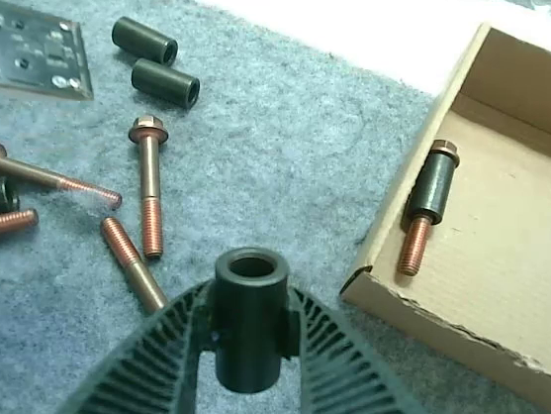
- Say the depth of the held sleeve at pixel <247, 355>. I need it in mm.
- 117 mm
- Say the depth of the point at <478, 375>. I need it in mm.
- 206 mm
- Say the depth of the point at <30, 257>. I need it in mm.
- 215 mm
- Say the depth of the point at <269, 298>. I need it in mm.
- 112 mm
- Say the depth of the point at <412, 409>. I need it in mm.
- 81 mm
- Say the depth of the point at <526, 321>. I need it in mm.
- 218 mm
- What depth does the camera see the point at <514, 203> at? I need it in mm.
- 244 mm
- distance camera the point at <212, 141>
I need it in mm.
- 248 mm
